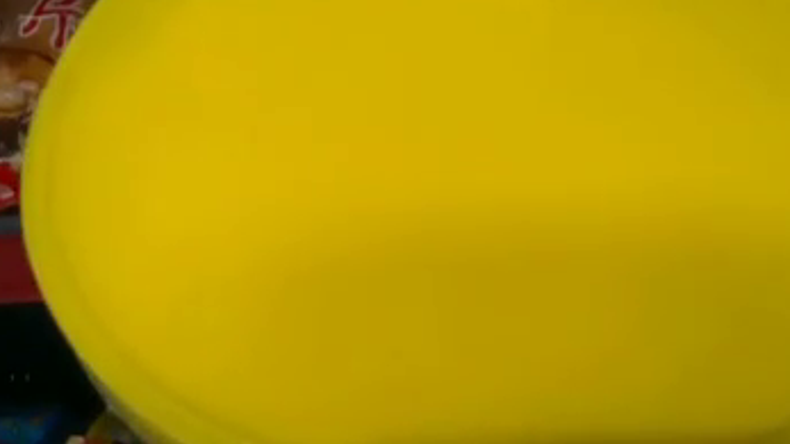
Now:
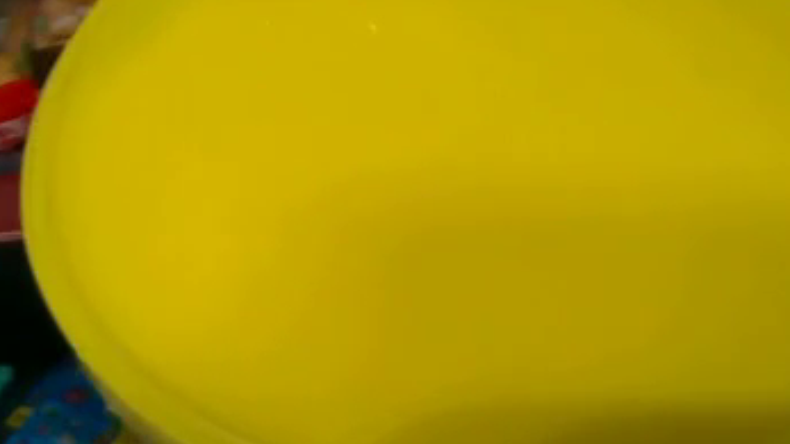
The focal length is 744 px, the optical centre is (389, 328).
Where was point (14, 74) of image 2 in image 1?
out of view
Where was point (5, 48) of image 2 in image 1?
out of view
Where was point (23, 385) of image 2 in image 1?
out of view
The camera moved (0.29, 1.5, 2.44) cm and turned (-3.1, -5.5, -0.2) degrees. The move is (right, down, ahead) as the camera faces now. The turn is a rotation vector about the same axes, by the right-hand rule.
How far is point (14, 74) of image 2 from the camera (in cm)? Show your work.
In image 1: out of view, so can't triangulate
Estimated depth ≈ 45.4 cm
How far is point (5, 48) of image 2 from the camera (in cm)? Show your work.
In image 1: out of view, so can't triangulate
Estimated depth ≈ 46.0 cm
